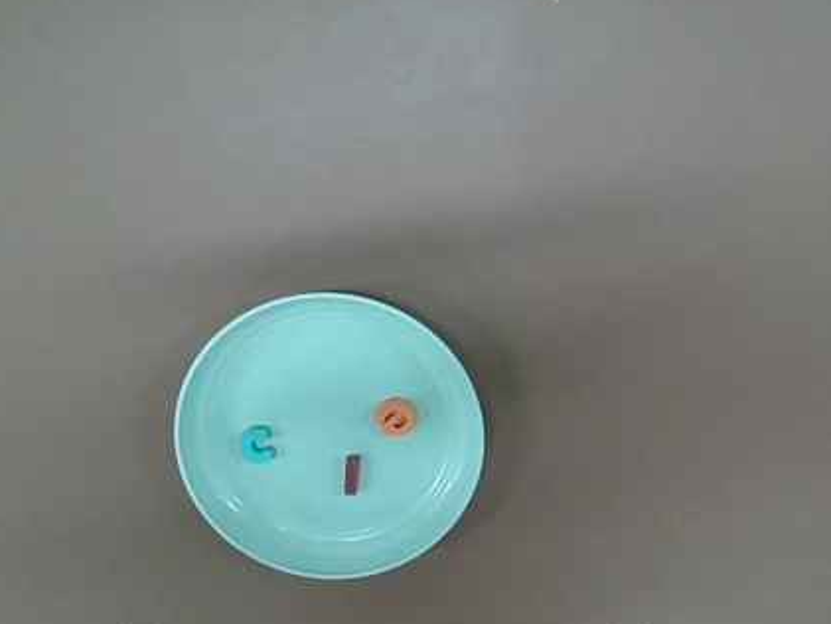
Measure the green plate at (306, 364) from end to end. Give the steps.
Actual size ≈ 19.8 cm
Endpoints: (176, 435), (484, 435)
Size in pixels = 484 - 176 = 308 px
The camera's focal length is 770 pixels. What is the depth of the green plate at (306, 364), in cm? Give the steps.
Distance from the camera = focal length × actual size / size in pixels = 770 × 19.8 / 308 = 49.5 cm
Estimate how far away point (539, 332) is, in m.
0.501
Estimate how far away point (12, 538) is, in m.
0.531
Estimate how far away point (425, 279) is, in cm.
48.9
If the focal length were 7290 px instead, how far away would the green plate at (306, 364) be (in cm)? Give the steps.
Distance from the camera = focal length × actual size / size in pixels = 7290 × 19.8 / 308 = 468.6 cm
